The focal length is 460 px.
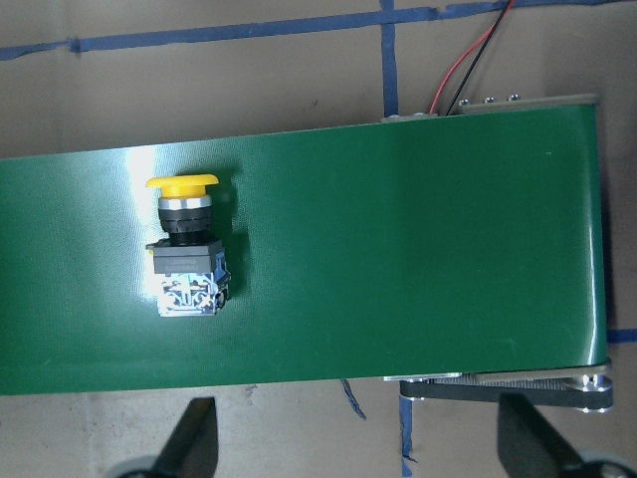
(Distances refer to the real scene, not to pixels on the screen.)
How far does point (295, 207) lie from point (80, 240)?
0.134 meters

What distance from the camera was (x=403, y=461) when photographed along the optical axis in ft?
1.156

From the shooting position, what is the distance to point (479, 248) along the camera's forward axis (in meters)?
0.268

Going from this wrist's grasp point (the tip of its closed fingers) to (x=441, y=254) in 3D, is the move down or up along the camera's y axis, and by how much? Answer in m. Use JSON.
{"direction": "up", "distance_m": 0.049}

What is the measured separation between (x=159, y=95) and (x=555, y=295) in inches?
11.95

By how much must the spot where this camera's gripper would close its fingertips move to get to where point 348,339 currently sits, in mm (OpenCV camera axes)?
(5, 2, 116)

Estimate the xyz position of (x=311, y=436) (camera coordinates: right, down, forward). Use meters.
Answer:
(-0.007, 0.152, 0.357)

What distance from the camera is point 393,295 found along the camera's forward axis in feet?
0.896

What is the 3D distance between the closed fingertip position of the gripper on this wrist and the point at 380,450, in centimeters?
22.2

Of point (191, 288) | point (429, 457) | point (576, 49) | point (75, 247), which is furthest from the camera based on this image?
point (429, 457)

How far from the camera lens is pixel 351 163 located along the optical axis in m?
0.270

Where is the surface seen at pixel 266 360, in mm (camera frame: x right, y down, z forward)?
(-33, 74, 279)

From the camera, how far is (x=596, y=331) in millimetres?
266

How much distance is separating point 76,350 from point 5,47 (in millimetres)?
245

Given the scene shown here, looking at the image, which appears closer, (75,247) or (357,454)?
(75,247)

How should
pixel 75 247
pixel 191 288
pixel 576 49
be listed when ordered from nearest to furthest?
pixel 191 288 < pixel 75 247 < pixel 576 49

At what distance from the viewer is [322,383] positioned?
1.161 ft

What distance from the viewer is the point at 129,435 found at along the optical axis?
0.367m

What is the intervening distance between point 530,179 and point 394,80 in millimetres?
126

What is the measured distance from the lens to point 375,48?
0.335 metres

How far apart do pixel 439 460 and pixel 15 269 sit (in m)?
0.324

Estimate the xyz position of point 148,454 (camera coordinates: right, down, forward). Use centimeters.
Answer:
(-13.7, 17.1, 36.7)

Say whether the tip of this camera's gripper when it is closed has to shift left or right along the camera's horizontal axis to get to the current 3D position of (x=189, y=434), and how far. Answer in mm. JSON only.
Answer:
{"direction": "left", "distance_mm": 46}

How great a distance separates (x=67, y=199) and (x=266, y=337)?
148mm

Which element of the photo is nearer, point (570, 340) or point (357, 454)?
point (570, 340)

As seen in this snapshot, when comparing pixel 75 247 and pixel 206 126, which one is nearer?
pixel 75 247

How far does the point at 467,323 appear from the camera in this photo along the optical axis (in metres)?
0.271
